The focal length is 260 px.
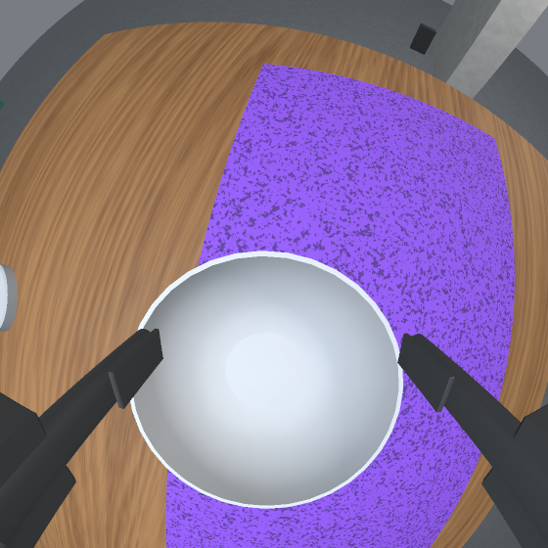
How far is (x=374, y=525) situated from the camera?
0.17 m

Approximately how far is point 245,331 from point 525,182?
1.434 ft

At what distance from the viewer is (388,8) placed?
122.4 centimetres

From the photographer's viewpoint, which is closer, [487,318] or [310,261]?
[310,261]

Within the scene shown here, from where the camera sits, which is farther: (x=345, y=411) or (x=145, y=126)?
(x=145, y=126)

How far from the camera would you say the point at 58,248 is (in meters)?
0.21

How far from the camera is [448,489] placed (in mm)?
172

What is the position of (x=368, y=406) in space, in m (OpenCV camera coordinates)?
(0.065, 0.091, 0.151)

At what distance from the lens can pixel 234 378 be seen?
0.19 meters

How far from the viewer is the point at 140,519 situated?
0.546 feet

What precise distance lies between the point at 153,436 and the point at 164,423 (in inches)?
0.67

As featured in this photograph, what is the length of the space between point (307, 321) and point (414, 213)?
5.83 inches

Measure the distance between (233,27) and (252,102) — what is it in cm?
20.5

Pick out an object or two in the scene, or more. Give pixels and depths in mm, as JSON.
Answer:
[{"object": "bowl", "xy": [268, 380], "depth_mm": 192}]

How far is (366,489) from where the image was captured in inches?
6.98

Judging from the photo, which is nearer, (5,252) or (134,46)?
(5,252)

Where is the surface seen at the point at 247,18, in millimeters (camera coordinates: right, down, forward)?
(-186, -1765, 1126)

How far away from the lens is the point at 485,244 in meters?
0.21
